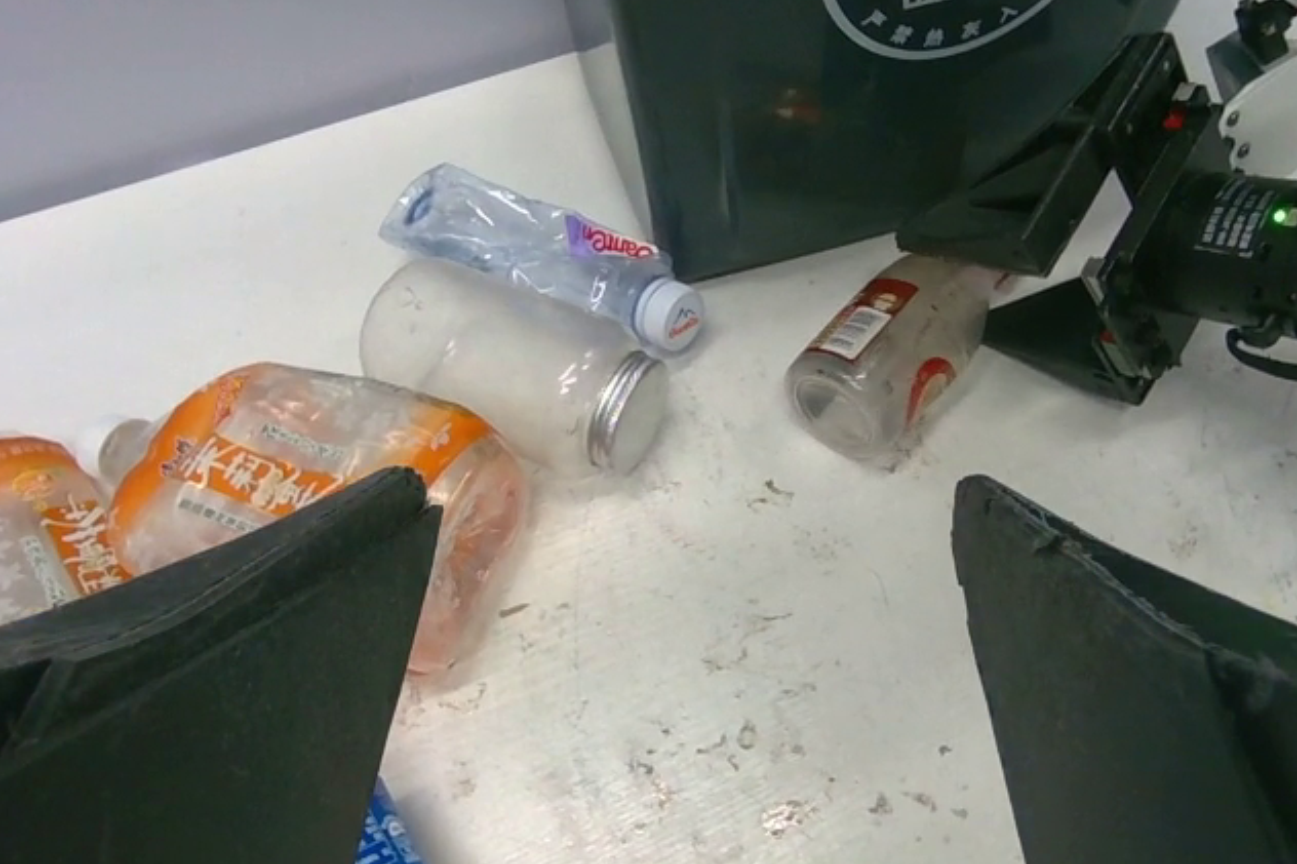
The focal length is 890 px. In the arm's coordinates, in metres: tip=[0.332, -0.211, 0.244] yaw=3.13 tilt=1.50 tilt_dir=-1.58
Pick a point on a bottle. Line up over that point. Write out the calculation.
Bottle: pixel (464, 222)
Spot straight below the gripper: (722, 781)
Error right in the picture ≈ -0.136 m
Error up in the picture ≈ 0.265 m
Picture right, in the arm's axes = (cos(yaw), sin(yaw)) = (cos(3.13), sin(3.13)) = (-1.000, 0.012)
Picture up, in the arm's axes = (-sin(yaw), cos(yaw)) = (-0.012, -1.000)
Move = error right × picture right + error up × picture up = -0.136 × (-1.000, 0.012) + 0.265 × (-0.012, -1.000) = (0.133, -0.267) m
Target = tip + move = (0.332, -0.211) + (0.133, -0.267) = (0.465, -0.478) m
Length of the move = √(0.133² + (-0.267)²) = 0.298 m
Already lined up (within 0.02 m)? 0.298 ≥ 0.02, so no
